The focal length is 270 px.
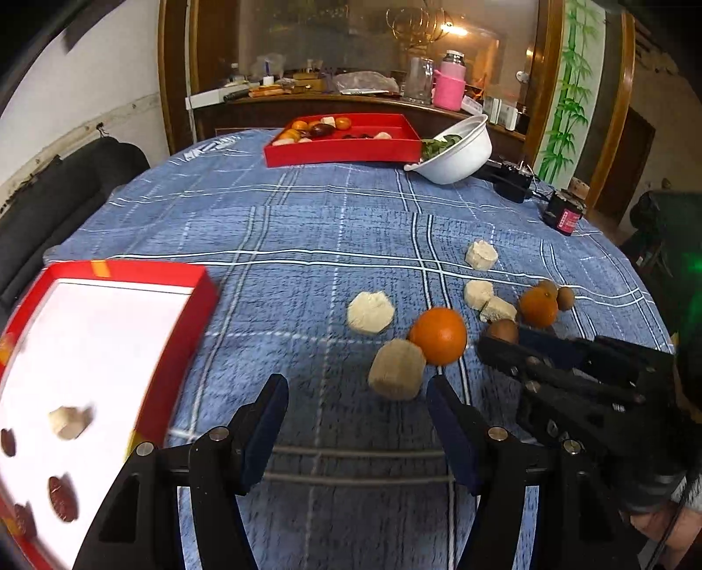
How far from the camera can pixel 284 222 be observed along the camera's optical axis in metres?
0.241

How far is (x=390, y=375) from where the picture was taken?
126mm

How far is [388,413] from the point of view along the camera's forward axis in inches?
5.30

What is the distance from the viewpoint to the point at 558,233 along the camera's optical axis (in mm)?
292

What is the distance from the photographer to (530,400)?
0.089 metres

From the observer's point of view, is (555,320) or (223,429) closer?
(223,429)

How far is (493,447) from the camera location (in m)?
0.065

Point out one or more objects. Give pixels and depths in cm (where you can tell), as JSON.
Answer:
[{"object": "tilted white bowl", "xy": [456, 151], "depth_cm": 26.3}, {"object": "blue checked tablecloth", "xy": [307, 228], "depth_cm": 23.7}, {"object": "white floor", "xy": [110, 351]}]

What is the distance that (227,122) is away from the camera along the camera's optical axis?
28.76 inches

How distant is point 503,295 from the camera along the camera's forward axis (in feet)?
0.659

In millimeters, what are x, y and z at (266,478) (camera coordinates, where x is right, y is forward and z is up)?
(-41, 106, -79)

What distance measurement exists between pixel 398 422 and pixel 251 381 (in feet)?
0.272

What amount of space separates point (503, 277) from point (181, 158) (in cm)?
57.2

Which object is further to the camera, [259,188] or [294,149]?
[294,149]

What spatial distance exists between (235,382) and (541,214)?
0.456 meters

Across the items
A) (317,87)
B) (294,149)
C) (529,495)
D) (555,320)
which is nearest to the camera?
(529,495)

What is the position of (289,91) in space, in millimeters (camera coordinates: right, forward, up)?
(-197, 623, 690)

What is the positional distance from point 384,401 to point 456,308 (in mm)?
91
